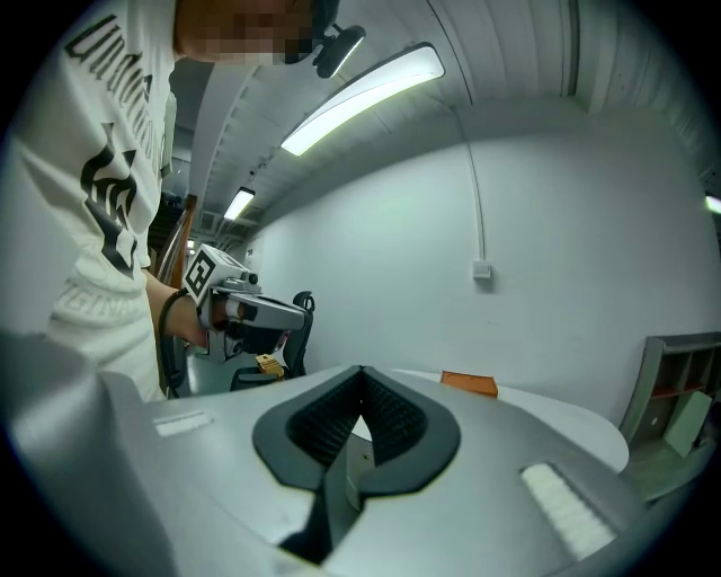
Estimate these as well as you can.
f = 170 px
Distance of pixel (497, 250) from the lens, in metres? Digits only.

0.74

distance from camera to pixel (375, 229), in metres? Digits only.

1.24

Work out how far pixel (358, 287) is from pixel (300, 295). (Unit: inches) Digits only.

19

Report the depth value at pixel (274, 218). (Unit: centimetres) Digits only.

250

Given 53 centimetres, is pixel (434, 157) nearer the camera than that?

no

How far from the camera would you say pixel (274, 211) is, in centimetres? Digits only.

255

